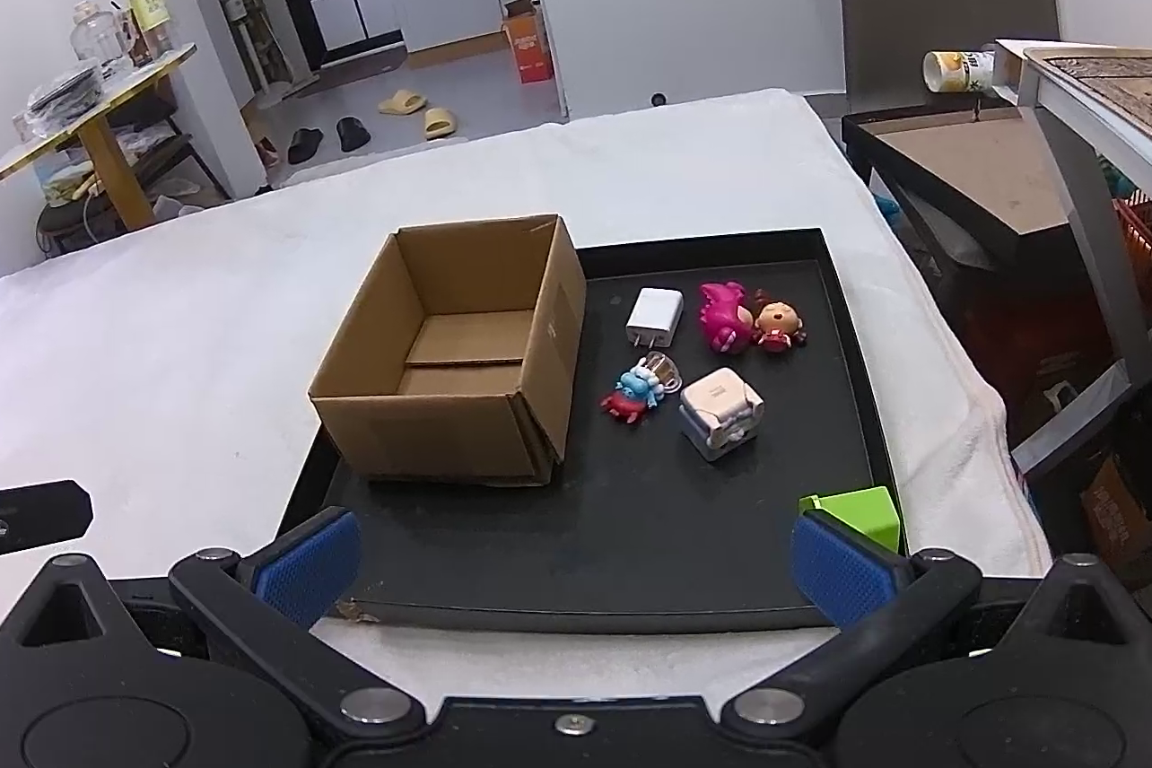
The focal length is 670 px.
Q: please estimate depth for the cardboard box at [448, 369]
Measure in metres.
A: Roughly 0.561 metres.
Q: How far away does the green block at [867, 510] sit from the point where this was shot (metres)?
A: Roughly 0.356 metres from the viewpoint.
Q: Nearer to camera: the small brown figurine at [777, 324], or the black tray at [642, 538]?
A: The black tray is closest.
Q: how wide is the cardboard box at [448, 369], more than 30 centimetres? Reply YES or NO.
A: NO
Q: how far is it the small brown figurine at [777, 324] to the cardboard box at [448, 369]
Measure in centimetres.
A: 27.3 centimetres or so.
